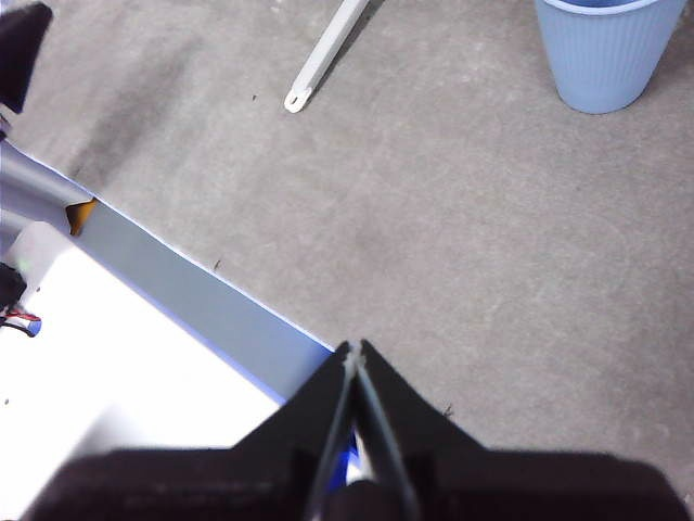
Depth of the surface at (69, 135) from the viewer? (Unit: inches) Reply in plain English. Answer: The estimated depth of the surface at (69, 135) from the camera is 21.0 inches.
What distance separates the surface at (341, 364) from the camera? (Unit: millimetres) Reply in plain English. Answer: The surface at (341, 364) sits 113 millimetres from the camera.
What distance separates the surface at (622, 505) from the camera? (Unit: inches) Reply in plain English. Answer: The camera is separated from the surface at (622, 505) by 2.1 inches.
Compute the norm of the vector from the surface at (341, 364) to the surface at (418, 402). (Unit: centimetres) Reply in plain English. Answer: Measured in 3D, the distance from the surface at (341, 364) to the surface at (418, 402) is 2.3 centimetres.
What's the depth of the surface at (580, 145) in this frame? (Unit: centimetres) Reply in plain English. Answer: Measured from the camera, the surface at (580, 145) is 32.3 centimetres away.
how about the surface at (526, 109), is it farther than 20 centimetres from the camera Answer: Yes
